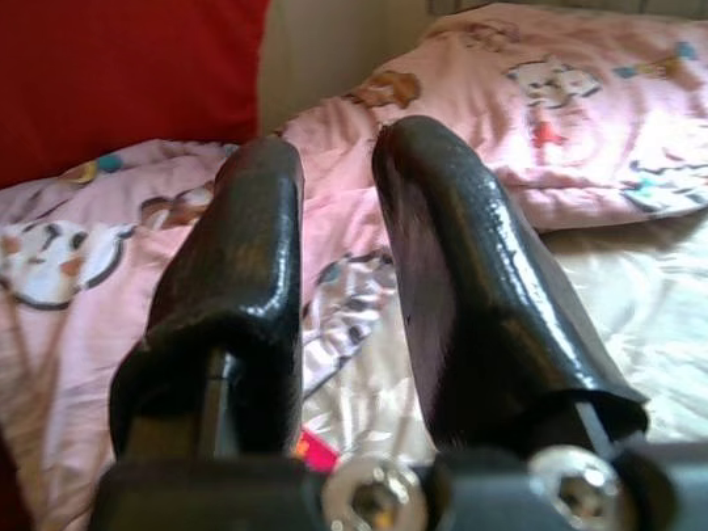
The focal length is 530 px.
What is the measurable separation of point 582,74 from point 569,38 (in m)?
0.17

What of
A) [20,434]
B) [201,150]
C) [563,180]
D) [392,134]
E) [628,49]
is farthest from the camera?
[628,49]

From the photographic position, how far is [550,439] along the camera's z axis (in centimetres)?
7.4

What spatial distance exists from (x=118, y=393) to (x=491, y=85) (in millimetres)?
1018

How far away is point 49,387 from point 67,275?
0.425ft

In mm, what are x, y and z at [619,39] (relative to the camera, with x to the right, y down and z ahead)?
(542, -462, 1080)

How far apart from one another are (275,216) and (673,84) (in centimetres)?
108.2

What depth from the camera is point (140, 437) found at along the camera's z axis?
0.226 feet

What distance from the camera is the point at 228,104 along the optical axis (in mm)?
907

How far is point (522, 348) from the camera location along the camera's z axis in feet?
0.26

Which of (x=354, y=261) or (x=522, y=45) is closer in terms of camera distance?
(x=354, y=261)

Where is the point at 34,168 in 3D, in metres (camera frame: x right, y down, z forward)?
(-0.464, -0.141, 0.733)

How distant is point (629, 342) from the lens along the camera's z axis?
21.93 inches

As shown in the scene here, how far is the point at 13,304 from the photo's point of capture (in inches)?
21.25

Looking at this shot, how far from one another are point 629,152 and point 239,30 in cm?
62.8

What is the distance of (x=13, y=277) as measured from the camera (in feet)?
1.82

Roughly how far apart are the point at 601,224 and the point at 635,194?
5.9 cm

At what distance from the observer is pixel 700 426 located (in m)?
0.48

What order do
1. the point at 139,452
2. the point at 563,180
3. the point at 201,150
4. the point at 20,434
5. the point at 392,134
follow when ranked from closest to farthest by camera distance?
the point at 139,452 < the point at 392,134 < the point at 20,434 < the point at 563,180 < the point at 201,150

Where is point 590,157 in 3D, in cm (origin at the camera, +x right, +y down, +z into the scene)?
(35.2, -16.1, 79.0)

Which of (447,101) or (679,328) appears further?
(447,101)

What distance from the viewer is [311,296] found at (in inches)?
23.15

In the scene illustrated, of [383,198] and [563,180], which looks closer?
[383,198]
